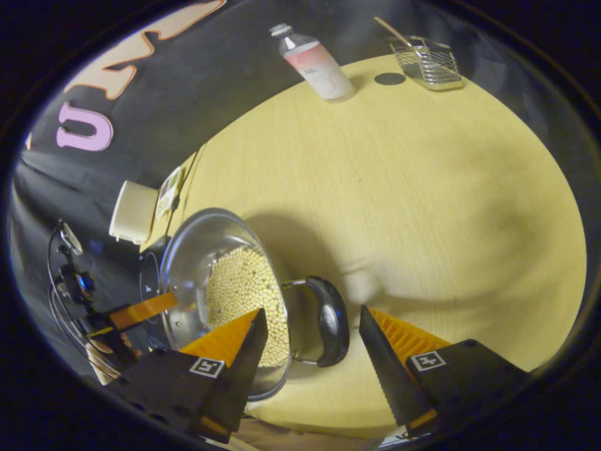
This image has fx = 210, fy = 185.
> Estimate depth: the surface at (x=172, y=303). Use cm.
26.1
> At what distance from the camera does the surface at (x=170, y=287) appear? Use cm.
27.8
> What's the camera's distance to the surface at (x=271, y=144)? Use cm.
32.5
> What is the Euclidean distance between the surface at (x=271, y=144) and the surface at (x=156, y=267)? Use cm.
38.1
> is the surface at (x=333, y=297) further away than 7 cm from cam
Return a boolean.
true
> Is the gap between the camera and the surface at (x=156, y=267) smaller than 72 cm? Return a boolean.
true
